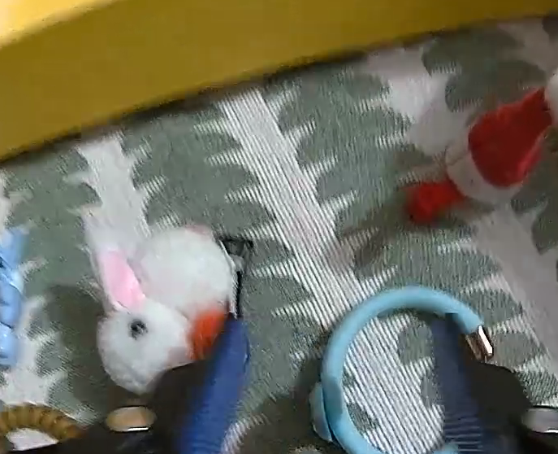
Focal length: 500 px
**Question:** I'm trying to figure out if the surface at column 485, row 21 or the Santa-hat clip located at column 499, row 150 is closer to the camera. Which?
**Answer:** the Santa-hat clip located at column 499, row 150

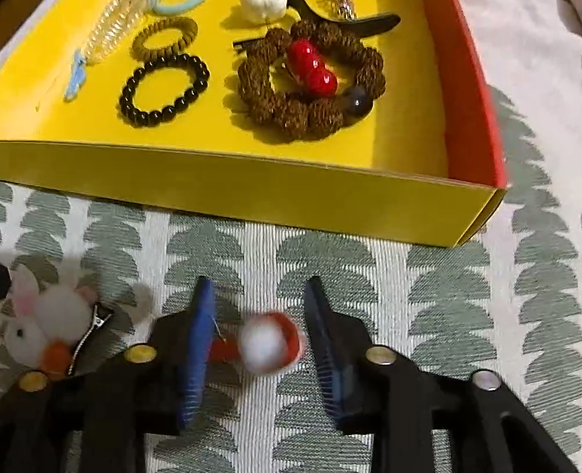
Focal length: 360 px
**Question:** I'm trying to figure out if the surface at column 221, row 209 or the surface at column 518, row 68 is closer to the camera. Which?
**Answer:** the surface at column 221, row 209

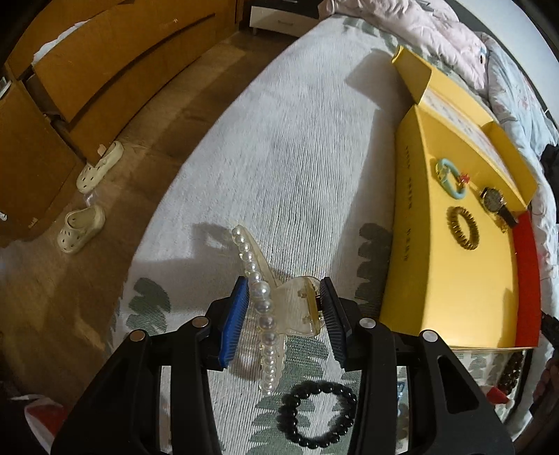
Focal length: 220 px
**Question:** I'm trying to figure out if the surface at column 171, row 62 or the yellow box located at column 451, row 298 is closer to the camera. Which?
**Answer:** the yellow box located at column 451, row 298

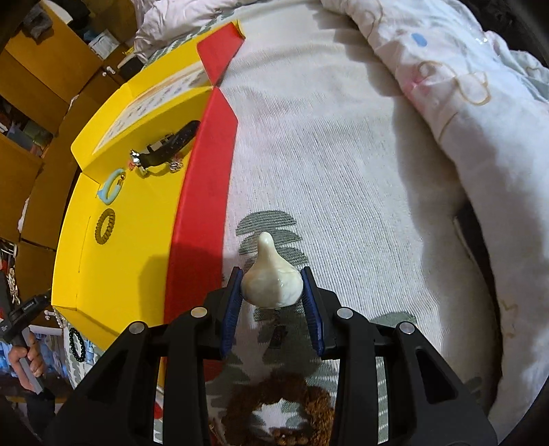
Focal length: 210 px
**Question:** I'm trying to figure out if the box lid located at column 161, row 93 or the cream drop-shaped clip located at column 271, row 283 is closer to the camera. Which?
**Answer:** the cream drop-shaped clip

